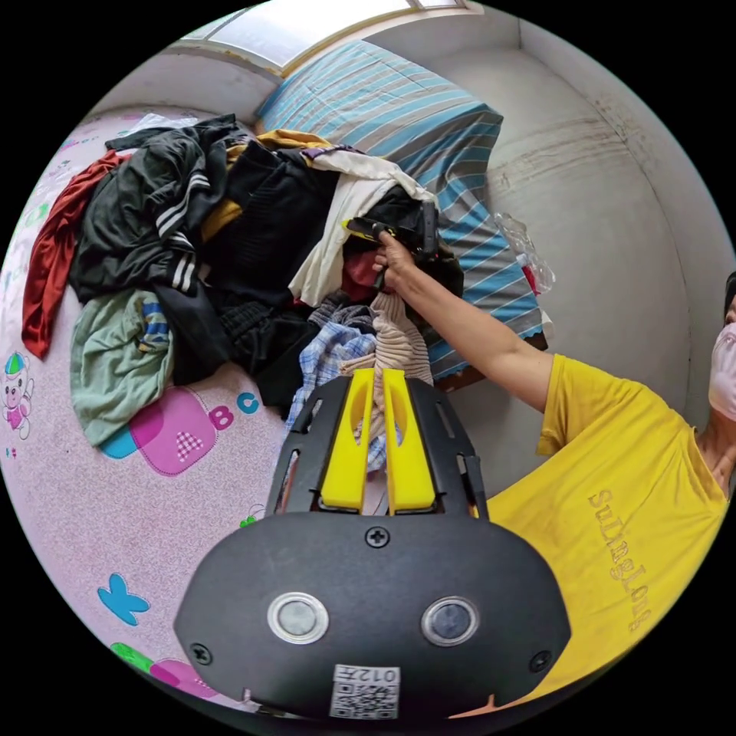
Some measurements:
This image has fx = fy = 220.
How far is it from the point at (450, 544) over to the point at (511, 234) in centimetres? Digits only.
133.0
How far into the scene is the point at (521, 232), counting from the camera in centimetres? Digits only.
84.0
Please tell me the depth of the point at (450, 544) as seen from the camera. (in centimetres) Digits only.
4.4
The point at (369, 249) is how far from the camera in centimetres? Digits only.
56.7
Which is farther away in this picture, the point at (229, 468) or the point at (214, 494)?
point at (229, 468)
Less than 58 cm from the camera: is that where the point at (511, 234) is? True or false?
False.
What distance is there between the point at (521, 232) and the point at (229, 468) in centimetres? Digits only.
153.0
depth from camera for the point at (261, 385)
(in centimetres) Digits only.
46.5
